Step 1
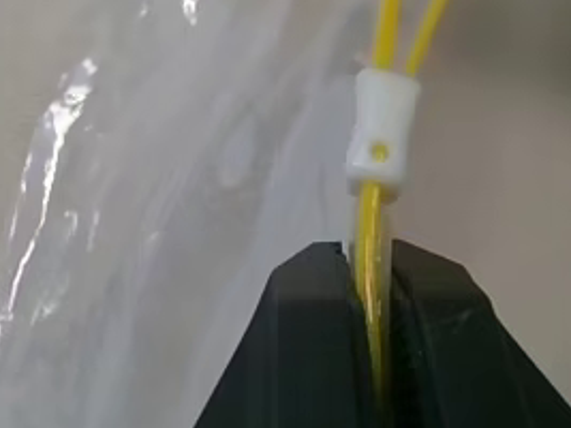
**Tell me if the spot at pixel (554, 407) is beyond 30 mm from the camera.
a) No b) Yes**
b

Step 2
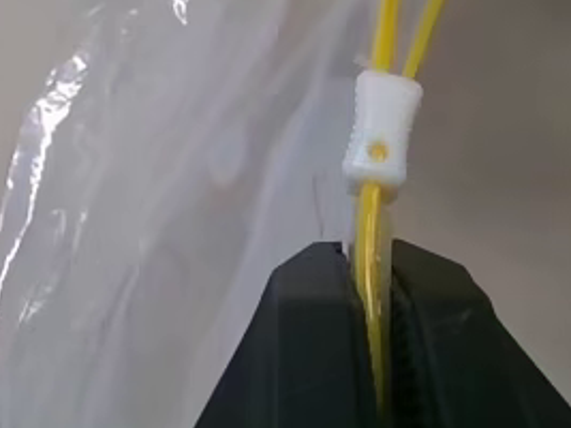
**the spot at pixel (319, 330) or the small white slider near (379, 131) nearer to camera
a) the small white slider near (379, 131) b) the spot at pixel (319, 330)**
b

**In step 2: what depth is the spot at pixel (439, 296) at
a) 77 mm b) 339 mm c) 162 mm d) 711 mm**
a

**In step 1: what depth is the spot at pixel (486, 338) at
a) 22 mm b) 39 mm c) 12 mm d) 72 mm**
d

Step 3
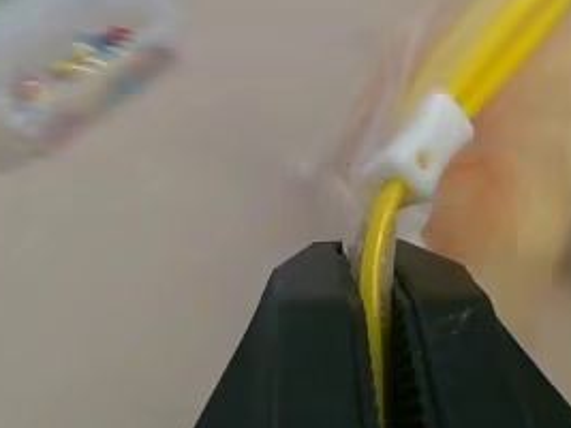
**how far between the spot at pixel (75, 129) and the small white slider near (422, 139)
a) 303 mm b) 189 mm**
a

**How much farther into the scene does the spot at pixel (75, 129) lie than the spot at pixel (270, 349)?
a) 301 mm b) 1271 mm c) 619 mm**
a

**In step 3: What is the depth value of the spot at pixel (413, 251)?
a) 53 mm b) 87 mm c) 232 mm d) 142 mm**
b

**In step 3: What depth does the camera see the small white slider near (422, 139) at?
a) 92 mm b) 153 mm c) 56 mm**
a

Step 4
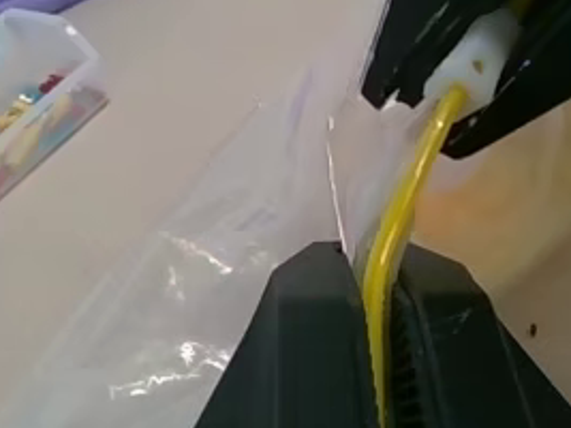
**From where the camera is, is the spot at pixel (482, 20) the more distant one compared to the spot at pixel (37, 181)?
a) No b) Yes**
a

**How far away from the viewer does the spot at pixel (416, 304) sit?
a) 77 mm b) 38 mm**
a

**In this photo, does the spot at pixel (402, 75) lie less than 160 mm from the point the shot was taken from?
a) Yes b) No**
a

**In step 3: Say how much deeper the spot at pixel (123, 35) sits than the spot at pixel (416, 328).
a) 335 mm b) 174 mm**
a

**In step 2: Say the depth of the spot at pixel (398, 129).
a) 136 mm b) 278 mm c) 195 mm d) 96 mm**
d

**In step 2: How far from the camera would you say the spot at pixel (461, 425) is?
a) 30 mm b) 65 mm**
b

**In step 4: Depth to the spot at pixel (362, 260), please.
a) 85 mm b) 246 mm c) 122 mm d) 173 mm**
a

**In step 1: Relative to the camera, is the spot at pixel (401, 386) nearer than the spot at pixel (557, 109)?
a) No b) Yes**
b

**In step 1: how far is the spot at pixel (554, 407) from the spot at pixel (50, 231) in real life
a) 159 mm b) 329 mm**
a

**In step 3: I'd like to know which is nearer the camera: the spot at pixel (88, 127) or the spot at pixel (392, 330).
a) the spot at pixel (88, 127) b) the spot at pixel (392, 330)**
b

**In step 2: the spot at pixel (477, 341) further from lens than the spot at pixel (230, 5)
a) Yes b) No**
b

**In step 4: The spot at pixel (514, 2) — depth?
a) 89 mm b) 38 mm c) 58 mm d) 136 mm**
a

